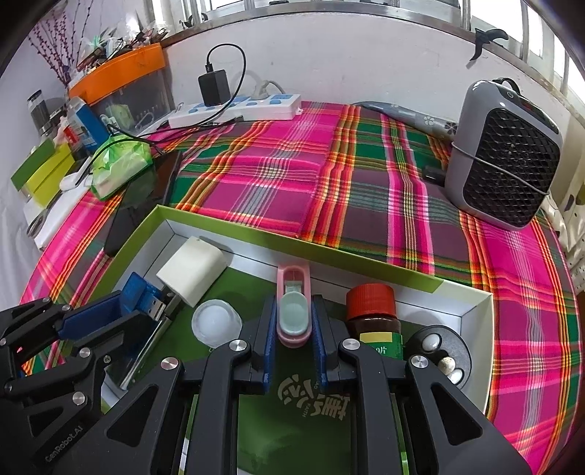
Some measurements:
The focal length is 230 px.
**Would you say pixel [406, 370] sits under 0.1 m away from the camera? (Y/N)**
Y

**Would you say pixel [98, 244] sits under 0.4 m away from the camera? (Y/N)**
Y

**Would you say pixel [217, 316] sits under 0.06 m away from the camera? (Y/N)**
N

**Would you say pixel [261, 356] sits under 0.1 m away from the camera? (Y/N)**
Y

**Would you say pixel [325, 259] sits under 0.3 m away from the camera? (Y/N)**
Y

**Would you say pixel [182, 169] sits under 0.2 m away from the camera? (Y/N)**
N

